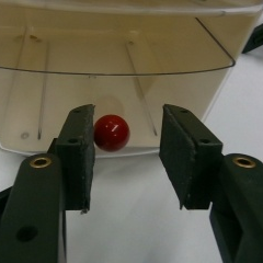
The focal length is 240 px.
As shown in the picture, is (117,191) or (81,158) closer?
(81,158)

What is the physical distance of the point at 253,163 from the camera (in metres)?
0.077

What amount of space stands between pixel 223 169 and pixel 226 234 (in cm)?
1.9

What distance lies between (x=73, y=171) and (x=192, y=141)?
0.041 metres

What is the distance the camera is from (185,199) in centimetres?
8.5

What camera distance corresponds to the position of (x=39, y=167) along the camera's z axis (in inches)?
2.76

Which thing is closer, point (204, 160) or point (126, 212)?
point (204, 160)

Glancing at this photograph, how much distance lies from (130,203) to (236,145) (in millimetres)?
102

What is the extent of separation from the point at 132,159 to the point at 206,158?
3.67 inches

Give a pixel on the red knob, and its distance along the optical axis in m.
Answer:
[111,132], 0.110 m

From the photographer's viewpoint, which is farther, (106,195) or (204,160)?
(106,195)

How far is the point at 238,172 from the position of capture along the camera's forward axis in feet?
0.236

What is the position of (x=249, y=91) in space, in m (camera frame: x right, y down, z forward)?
(0.118, -0.040, 0.250)

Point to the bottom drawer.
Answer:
(99,104)

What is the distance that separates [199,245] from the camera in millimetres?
136

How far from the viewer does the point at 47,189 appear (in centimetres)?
6.1

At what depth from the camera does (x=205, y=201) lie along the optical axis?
0.279 feet

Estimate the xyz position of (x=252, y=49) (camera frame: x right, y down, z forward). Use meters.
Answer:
(0.147, -0.100, 0.302)

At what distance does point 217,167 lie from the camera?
0.081 metres
